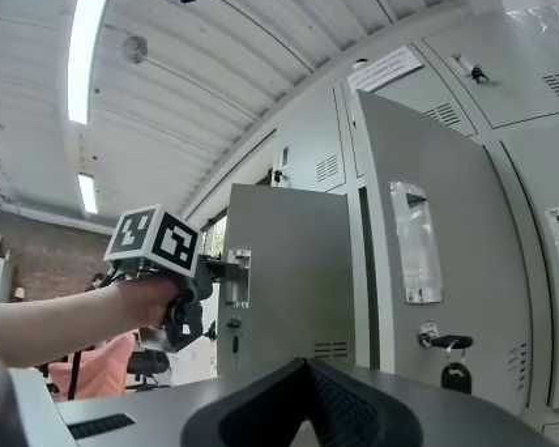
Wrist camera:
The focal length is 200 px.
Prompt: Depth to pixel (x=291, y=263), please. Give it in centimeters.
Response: 36.0

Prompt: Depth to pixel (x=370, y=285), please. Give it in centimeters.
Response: 32.7

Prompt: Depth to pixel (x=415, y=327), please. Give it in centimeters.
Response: 10.8

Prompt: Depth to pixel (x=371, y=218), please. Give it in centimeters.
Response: 15.4

